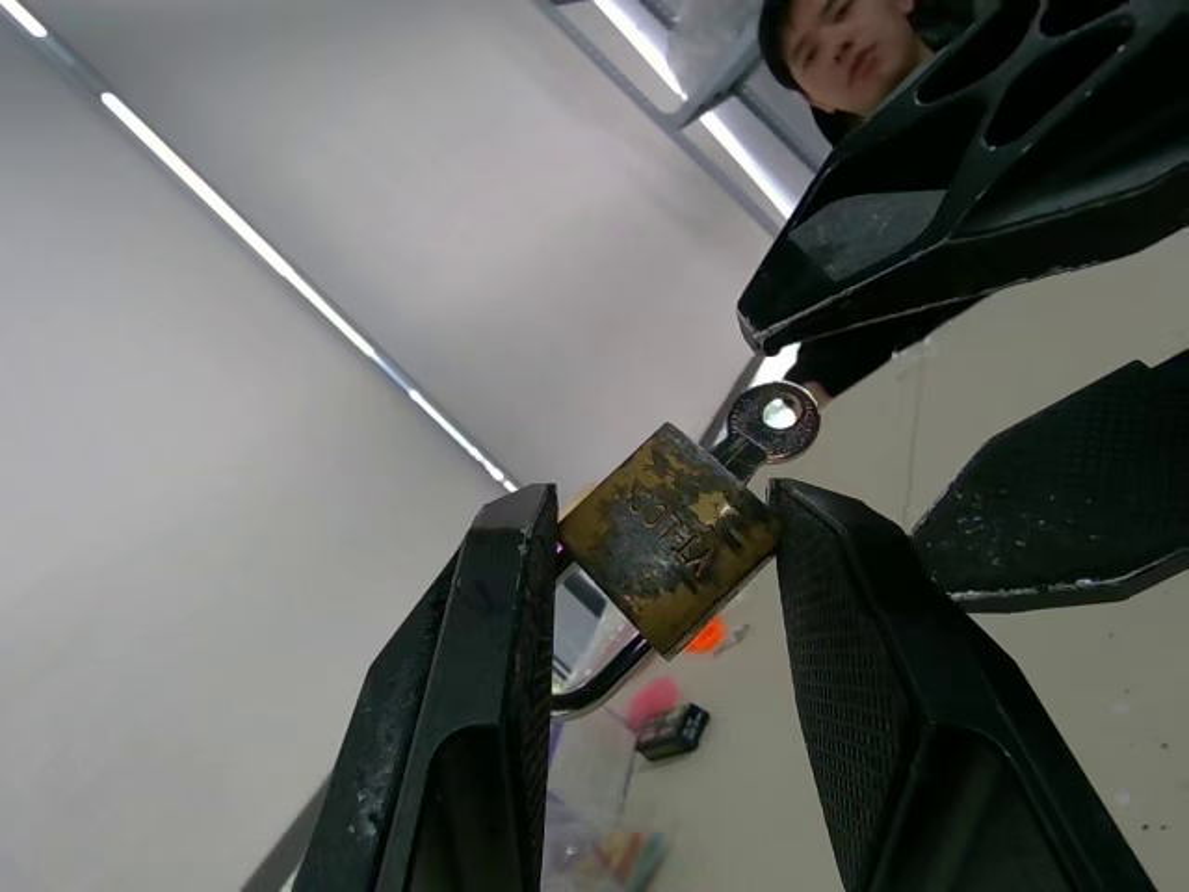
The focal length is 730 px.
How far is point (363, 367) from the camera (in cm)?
95.2
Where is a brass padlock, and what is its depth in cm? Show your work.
Pixel: (671, 534)
Endpoints: (609, 597), (810, 396)
Size in pixels = √((810 - 609)² + (597 - 396)²) = 284 px
Real size ≈ 4.1 cm
Depth = focal length × real size / size in pixels = 730 × 4.1 / 284 = 10.5 cm
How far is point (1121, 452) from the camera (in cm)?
9.1
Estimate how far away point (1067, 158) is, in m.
0.064
